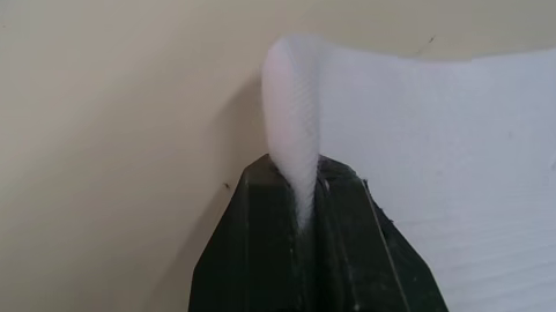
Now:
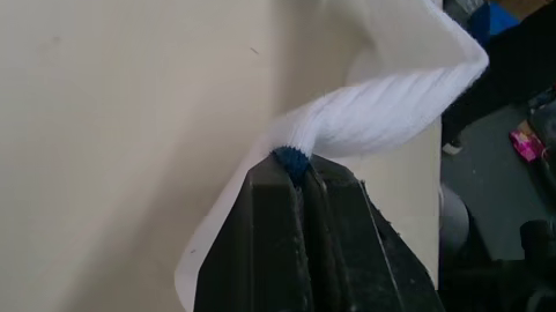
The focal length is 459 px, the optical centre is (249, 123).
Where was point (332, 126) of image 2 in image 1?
moved
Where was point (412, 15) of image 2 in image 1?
out of view
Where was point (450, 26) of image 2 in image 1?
out of view
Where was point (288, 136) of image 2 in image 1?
moved
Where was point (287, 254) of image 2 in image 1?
on the gripper
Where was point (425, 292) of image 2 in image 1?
on the gripper
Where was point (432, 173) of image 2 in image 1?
out of view
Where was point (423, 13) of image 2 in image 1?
out of view
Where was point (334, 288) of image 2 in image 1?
on the gripper
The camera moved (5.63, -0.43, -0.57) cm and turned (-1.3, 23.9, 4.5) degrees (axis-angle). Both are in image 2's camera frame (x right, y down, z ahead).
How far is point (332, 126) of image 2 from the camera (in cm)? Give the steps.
In image 1: it moved, so can't triangulate
Depth by eye ≈ 10.0 cm
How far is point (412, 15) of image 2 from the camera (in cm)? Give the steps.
In image 1: out of view, so can't triangulate
Depth by eye ≈ 15.1 cm
